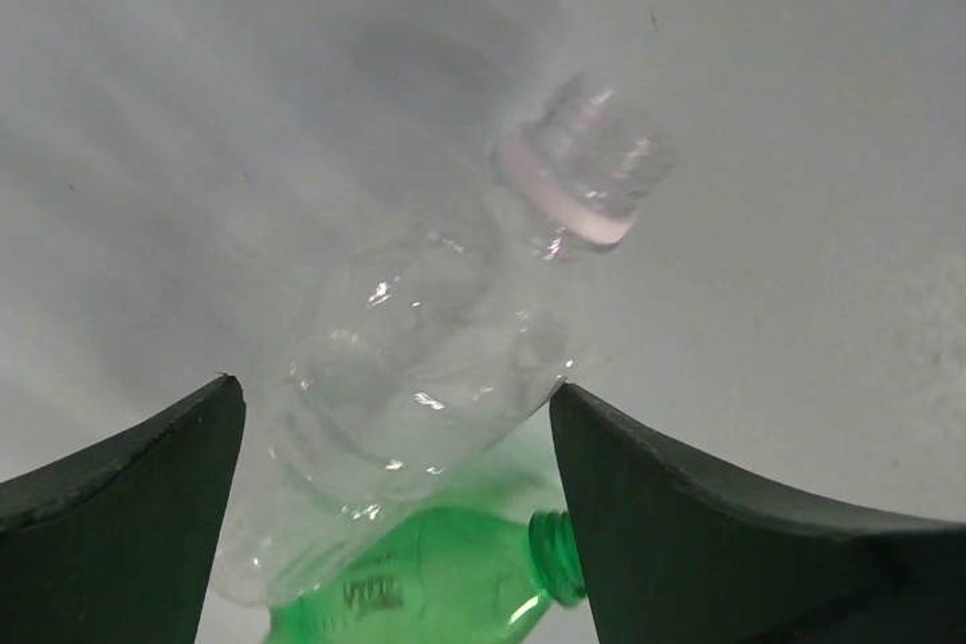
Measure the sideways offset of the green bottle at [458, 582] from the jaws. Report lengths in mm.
right 23 mm

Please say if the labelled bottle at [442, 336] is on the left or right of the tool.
right

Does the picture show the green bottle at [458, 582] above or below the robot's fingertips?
below

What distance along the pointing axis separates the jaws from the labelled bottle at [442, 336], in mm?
36 mm

